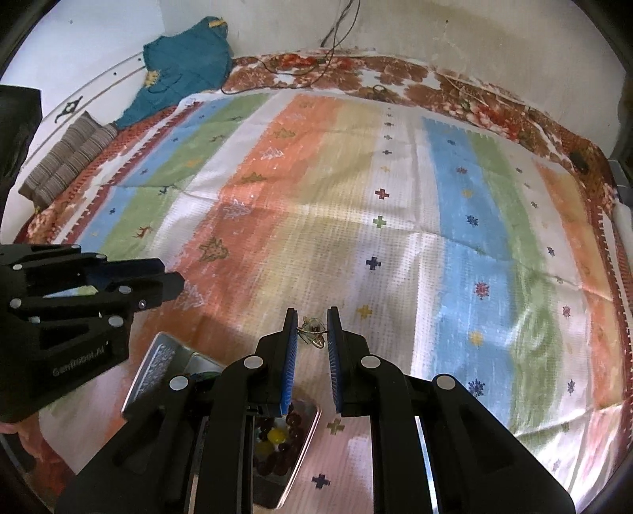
distance from camera to point column 138, row 317 (mm): 222
distance from camera to point column 332, row 301 (mm): 244
straight-line distance point column 332, row 301 to point column 120, row 310 (mm): 195
nearer the camera, point column 382, row 266 or point column 120, row 310: point column 120, row 310
more distant: point column 432, row 205 or point column 228, row 375: point column 432, row 205
